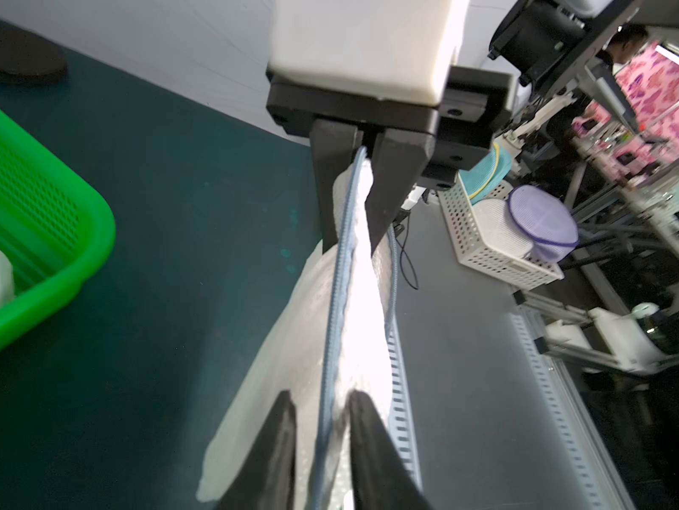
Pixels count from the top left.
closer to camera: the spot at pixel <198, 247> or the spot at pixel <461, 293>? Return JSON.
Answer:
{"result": "spot at pixel <198, 247>"}
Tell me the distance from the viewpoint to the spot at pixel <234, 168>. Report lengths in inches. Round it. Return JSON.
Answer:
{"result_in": 20}
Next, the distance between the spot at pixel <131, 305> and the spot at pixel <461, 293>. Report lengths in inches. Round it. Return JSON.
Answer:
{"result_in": 23}
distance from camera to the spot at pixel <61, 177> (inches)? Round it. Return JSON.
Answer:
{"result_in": 10}
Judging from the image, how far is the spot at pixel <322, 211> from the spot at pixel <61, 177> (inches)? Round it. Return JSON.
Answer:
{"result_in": 11}
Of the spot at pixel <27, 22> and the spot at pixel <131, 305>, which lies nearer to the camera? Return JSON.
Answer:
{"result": "spot at pixel <131, 305>"}
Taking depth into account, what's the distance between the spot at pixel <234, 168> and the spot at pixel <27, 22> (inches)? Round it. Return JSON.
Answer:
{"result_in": 17}
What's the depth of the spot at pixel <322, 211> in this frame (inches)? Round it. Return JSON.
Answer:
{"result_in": 5}
